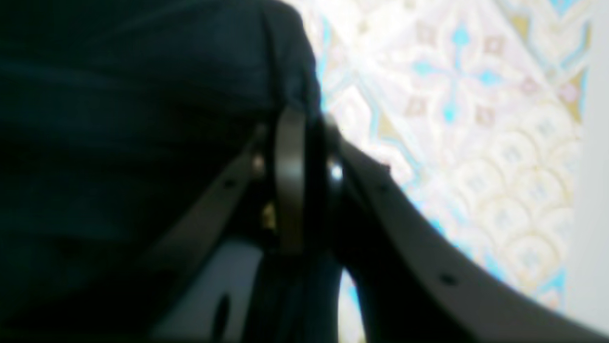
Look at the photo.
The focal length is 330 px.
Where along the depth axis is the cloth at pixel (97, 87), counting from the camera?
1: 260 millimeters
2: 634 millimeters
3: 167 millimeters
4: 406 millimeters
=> 3
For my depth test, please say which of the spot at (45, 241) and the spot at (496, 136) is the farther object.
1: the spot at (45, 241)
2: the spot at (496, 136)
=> 2
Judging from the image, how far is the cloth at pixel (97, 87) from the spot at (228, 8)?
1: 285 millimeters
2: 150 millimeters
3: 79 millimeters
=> 3
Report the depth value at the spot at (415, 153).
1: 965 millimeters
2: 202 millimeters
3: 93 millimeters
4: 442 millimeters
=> 2
